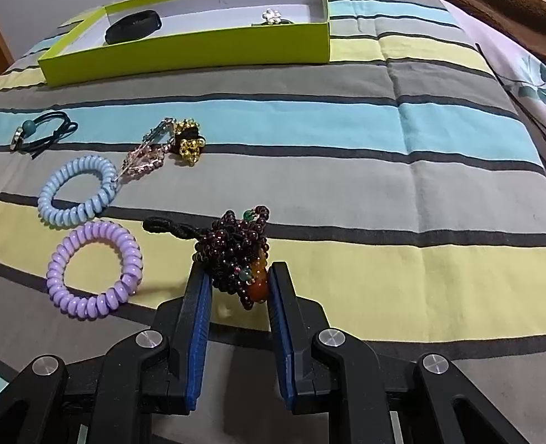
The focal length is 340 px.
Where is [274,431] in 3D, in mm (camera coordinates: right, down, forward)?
(2, 75, 105)

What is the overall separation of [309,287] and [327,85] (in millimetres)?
147

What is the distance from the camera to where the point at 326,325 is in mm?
88

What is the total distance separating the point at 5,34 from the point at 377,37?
4.769 ft

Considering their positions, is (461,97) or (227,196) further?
(461,97)

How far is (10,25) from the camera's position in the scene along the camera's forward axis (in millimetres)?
892

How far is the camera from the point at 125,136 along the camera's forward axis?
0.689 feet

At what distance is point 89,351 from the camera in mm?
124

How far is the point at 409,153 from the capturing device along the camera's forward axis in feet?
0.58

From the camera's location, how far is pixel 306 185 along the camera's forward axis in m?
0.17

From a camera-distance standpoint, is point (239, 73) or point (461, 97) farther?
point (239, 73)

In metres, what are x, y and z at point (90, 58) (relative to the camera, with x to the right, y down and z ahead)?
(-0.160, -0.143, 0.247)

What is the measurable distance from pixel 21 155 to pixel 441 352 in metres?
0.30

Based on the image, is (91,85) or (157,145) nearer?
(157,145)

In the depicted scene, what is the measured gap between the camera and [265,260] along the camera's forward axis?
4.44 inches

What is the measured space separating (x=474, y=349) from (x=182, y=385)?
0.11 m

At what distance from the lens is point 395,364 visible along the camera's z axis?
7.6cm

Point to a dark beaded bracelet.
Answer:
(233, 247)
